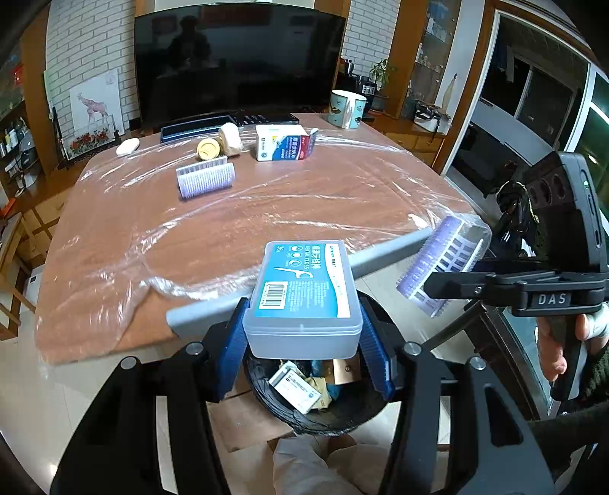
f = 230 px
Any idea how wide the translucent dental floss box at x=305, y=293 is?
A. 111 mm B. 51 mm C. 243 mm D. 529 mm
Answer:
B.
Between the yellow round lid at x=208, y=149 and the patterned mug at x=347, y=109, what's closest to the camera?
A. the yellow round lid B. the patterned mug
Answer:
A.
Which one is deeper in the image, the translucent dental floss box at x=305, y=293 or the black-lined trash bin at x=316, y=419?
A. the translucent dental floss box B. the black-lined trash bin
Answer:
B.
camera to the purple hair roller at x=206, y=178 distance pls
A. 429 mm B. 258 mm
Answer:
B.
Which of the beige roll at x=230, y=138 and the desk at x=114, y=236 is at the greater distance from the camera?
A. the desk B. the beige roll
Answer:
B.
